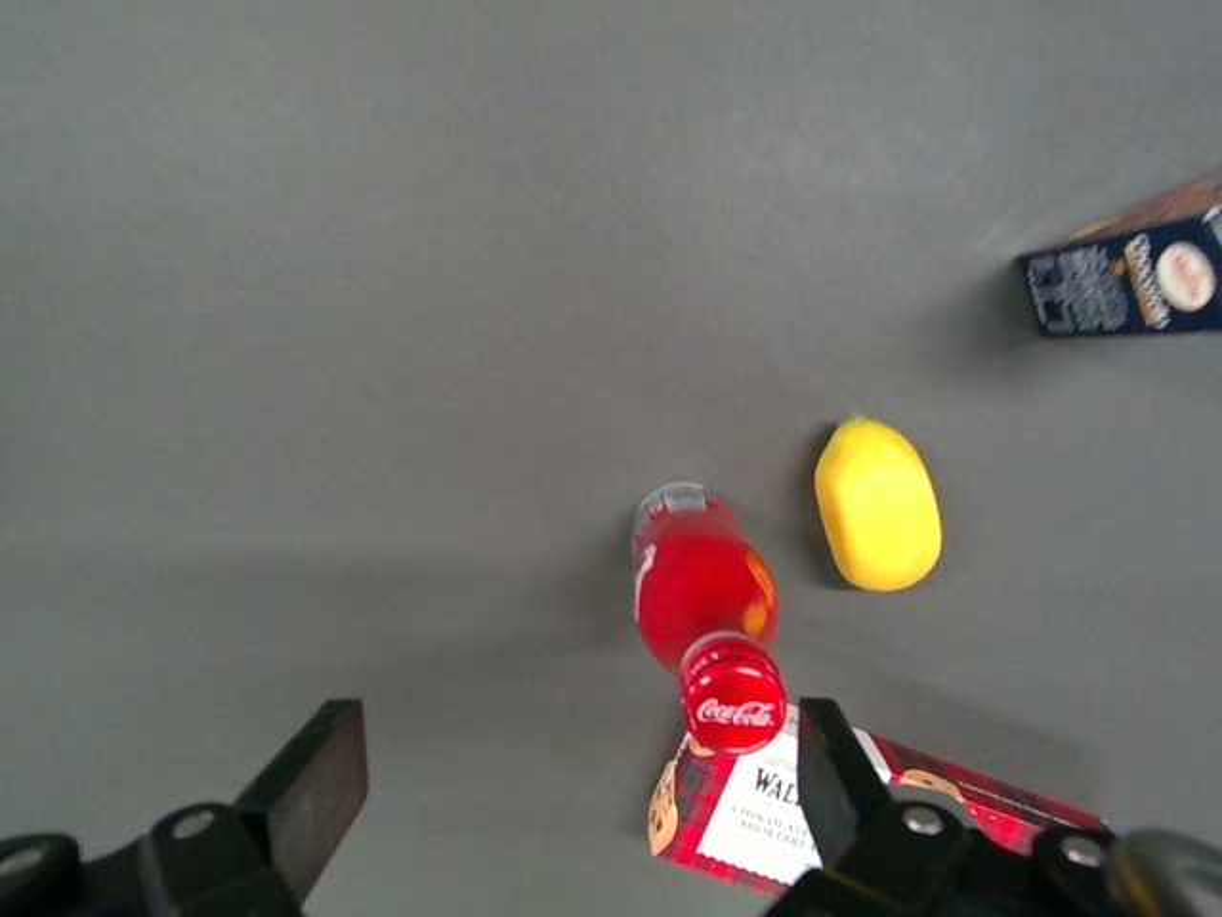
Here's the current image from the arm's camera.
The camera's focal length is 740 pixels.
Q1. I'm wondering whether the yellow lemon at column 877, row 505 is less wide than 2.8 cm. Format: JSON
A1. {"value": false}

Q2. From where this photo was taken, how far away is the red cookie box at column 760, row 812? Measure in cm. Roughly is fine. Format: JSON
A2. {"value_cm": 36}

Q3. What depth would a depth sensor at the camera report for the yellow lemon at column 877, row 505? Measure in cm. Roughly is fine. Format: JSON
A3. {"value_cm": 33}

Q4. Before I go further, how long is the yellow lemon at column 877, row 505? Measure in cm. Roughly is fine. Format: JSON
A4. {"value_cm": 8}

